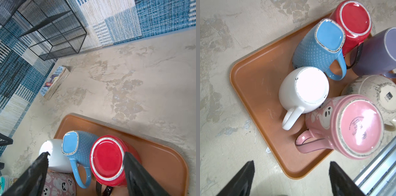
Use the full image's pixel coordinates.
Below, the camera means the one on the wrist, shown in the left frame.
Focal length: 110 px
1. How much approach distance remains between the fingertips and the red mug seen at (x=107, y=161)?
7.2 centimeters
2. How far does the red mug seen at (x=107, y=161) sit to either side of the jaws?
Right 4.3 centimeters
